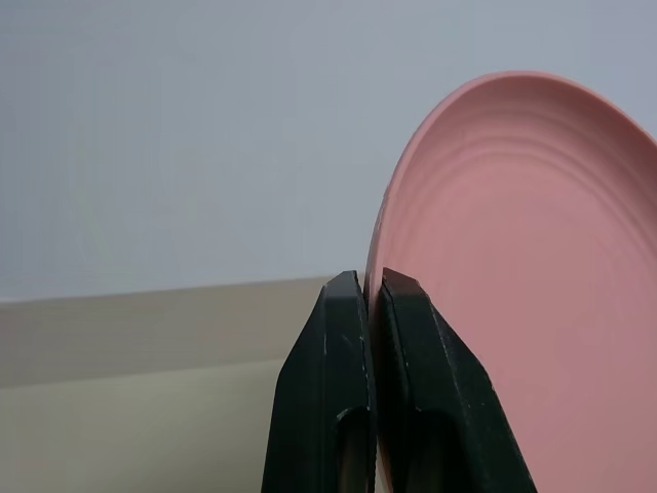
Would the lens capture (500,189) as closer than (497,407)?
No

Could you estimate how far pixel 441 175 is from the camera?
5.31 inches

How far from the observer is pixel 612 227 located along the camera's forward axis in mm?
173

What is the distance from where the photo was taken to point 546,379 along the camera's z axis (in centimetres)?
13.2

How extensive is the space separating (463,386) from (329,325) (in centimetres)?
2.4

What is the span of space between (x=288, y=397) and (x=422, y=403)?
0.066 feet

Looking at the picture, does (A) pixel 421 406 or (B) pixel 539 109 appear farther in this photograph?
(B) pixel 539 109

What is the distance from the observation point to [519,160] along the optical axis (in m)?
0.157

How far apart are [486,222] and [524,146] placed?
0.134 ft

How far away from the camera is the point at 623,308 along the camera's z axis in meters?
0.163

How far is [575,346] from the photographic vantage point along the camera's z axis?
0.469 ft

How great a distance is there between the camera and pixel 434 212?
0.430 ft

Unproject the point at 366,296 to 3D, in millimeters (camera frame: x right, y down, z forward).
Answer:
(8, 11, 88)

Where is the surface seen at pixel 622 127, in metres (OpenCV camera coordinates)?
(0.123, -0.050, 0.169)

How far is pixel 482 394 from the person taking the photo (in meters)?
0.063

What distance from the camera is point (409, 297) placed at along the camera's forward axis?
0.079 meters

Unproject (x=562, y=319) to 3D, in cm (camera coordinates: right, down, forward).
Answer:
(8.3, 2.6, 14.4)

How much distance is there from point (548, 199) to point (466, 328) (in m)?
0.072

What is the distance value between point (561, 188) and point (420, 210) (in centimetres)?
7.8

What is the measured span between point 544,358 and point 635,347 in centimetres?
5.5
